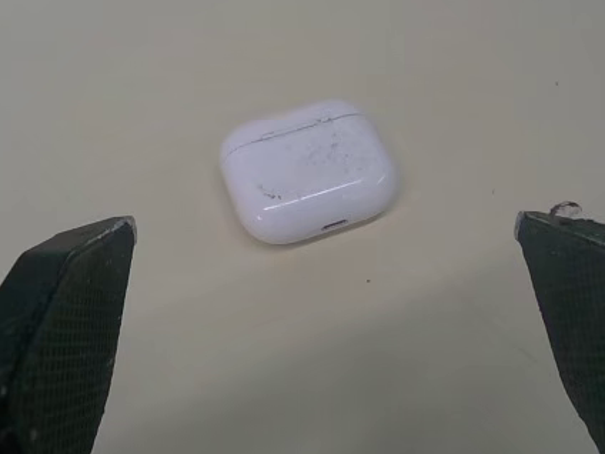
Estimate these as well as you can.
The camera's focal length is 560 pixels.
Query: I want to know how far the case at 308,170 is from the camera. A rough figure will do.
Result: About 18cm
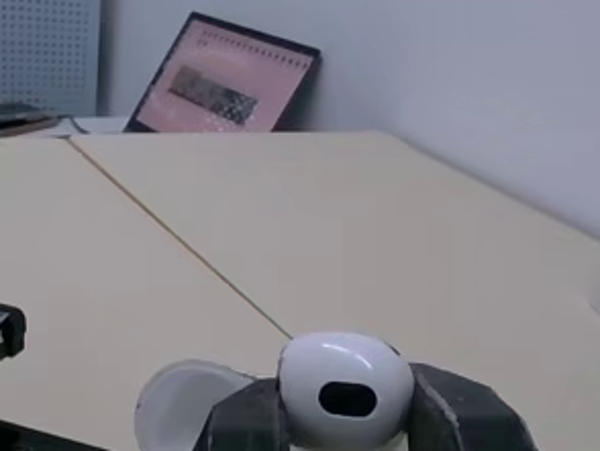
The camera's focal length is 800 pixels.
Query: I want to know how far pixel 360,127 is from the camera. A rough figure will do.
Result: About 100cm
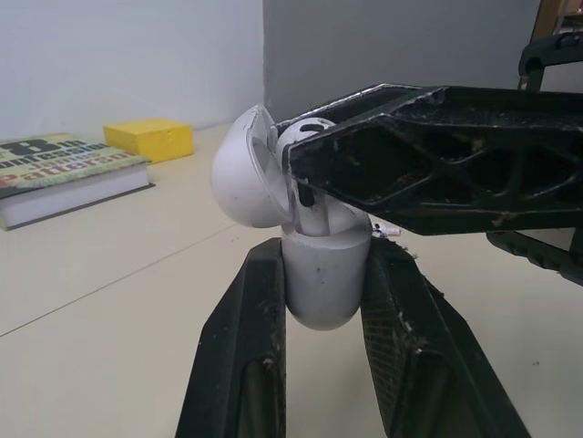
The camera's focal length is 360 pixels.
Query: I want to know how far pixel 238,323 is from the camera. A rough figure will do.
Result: About 6cm
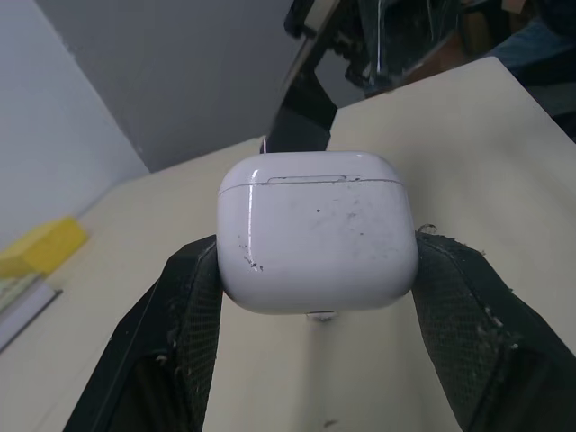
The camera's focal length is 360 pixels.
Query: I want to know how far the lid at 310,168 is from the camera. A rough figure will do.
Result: About 9cm
